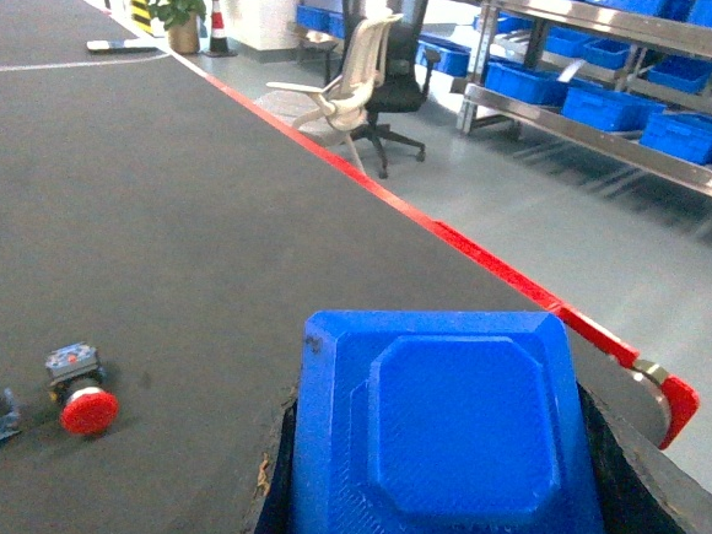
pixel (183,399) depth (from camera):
434 mm
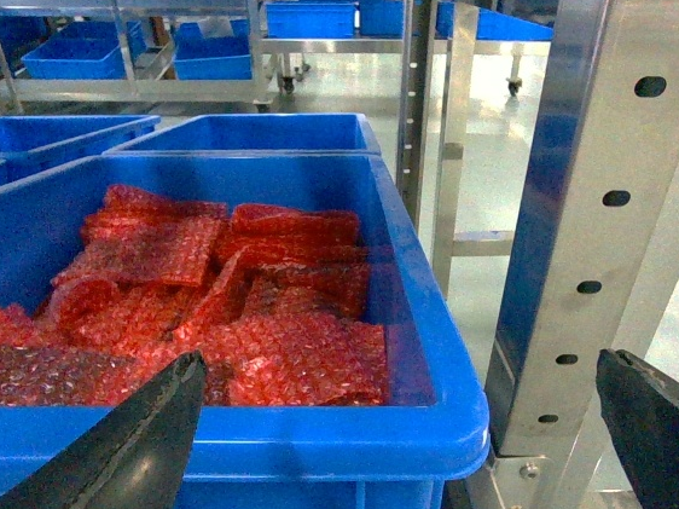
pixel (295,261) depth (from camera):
491 mm
